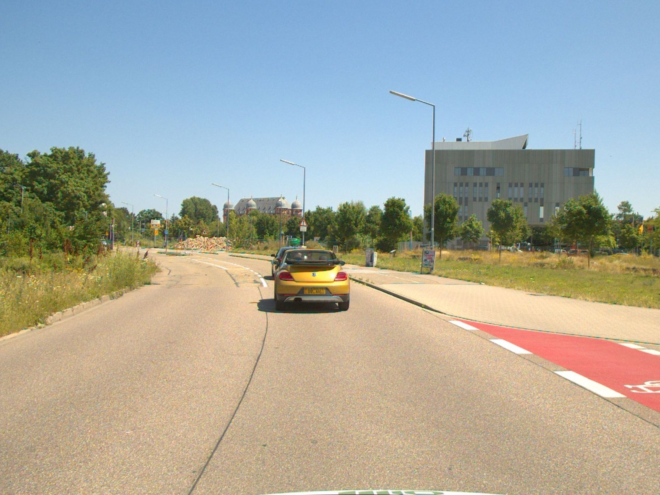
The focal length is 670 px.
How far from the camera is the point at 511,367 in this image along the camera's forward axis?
28.7ft

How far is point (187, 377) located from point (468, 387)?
3312 mm

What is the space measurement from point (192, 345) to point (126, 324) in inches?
132

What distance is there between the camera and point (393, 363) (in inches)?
352

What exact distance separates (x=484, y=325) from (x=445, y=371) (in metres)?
5.29

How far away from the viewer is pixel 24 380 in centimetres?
793

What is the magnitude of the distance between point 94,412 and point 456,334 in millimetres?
7102

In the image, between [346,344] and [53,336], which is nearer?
[346,344]

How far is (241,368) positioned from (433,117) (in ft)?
88.9

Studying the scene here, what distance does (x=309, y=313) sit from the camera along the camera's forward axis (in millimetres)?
15500

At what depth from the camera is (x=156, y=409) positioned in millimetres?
6472

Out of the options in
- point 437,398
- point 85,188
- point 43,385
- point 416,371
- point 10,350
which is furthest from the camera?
point 85,188

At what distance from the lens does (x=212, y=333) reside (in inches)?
478

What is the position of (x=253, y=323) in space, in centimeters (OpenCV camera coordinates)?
(-153, 146, 1356)

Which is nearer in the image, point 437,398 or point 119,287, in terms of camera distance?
point 437,398

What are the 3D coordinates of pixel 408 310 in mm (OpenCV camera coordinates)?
(1952, 1480, 16423)

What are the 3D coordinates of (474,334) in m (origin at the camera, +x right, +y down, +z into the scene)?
(2.59, 1.49, 11.81)

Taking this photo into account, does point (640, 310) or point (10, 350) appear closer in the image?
point (10, 350)

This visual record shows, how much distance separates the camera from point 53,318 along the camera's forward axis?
13653 millimetres

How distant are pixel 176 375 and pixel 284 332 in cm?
415

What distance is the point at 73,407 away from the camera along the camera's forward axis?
662 centimetres

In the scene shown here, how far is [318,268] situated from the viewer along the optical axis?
50.5 ft

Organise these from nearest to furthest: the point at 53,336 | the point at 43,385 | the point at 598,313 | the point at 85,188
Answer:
the point at 43,385 → the point at 53,336 → the point at 598,313 → the point at 85,188
